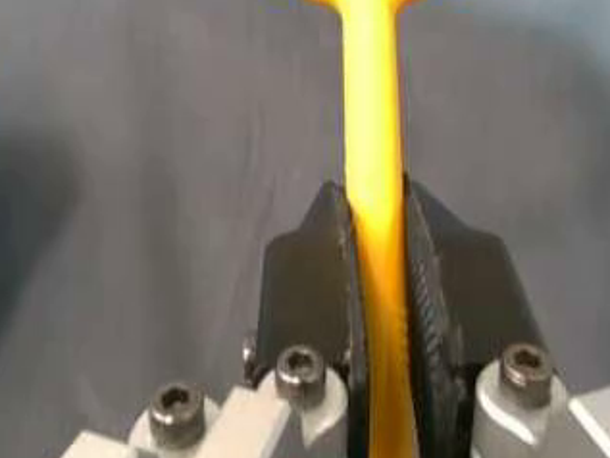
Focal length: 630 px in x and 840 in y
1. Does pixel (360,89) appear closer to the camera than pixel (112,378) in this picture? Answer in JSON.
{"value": true}
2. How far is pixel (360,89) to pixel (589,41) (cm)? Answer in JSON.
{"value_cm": 23.3}
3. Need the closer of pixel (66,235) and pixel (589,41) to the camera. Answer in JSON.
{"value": "pixel (66,235)"}
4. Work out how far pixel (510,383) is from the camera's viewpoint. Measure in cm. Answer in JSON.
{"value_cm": 8.6}
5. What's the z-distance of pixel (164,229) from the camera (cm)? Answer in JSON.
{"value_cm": 25.1}
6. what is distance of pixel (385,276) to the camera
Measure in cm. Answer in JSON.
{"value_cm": 12.2}
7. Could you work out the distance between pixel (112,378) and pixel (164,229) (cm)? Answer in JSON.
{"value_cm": 5.1}
